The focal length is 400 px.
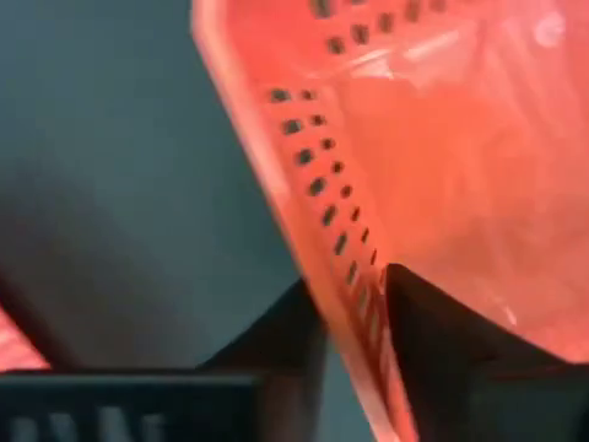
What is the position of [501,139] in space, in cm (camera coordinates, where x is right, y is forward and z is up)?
(6.6, 12.3, 2.6)

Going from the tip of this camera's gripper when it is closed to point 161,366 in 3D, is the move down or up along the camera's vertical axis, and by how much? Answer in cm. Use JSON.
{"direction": "down", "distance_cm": 3.7}

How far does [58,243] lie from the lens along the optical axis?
150 millimetres

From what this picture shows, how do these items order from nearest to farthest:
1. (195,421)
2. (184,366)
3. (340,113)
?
(195,421) < (340,113) < (184,366)

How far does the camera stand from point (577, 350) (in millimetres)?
135

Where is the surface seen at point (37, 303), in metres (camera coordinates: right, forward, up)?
(-0.096, 0.156, -0.031)

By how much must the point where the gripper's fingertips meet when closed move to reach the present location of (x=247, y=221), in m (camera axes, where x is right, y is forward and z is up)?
(-0.035, 0.030, 0.018)

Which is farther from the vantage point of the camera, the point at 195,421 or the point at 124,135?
the point at 124,135

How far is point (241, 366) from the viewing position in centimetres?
5.8

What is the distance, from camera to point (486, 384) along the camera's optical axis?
5.3 cm

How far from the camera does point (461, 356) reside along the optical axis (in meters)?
0.060

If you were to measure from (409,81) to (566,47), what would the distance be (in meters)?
0.048

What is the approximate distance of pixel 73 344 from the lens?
0.158m

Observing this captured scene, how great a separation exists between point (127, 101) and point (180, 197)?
0.115 feet

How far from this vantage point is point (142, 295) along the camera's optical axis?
0.491 ft

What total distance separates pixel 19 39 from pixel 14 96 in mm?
18

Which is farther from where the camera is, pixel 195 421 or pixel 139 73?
pixel 139 73

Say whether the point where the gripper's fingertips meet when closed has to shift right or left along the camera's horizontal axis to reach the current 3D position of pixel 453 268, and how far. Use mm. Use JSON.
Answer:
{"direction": "right", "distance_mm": 36}

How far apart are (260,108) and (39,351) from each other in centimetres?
14.2

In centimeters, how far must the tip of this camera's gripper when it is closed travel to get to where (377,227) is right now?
3.0

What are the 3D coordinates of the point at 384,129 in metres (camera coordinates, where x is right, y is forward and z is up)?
(0.029, 0.126, 0.029)

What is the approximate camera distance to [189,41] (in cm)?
12.7

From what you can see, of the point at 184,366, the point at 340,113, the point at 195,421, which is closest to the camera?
the point at 195,421

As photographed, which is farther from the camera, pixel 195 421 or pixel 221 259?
pixel 221 259

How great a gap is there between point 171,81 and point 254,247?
0.198 feet

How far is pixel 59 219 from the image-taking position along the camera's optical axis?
147mm
